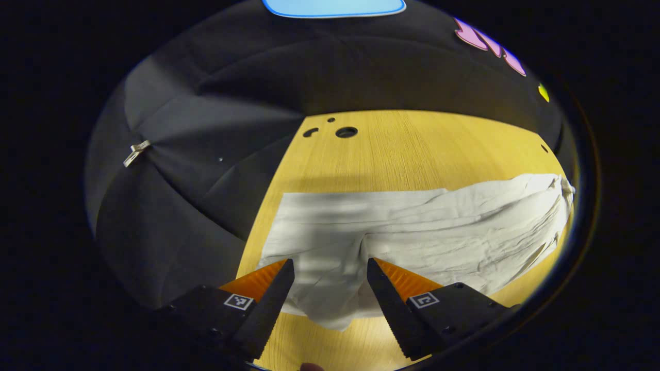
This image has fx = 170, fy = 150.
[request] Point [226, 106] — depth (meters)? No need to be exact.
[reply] Approx. 0.34 meters.
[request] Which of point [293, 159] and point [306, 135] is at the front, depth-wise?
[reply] Point [293, 159].
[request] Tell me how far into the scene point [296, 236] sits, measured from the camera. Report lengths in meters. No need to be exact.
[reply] Approx. 0.22 meters.
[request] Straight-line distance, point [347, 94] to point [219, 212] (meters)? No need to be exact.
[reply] Approx. 0.59 meters.
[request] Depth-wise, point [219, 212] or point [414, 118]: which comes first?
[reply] Point [414, 118].
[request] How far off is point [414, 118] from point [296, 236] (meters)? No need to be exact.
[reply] Approx. 0.44 meters.
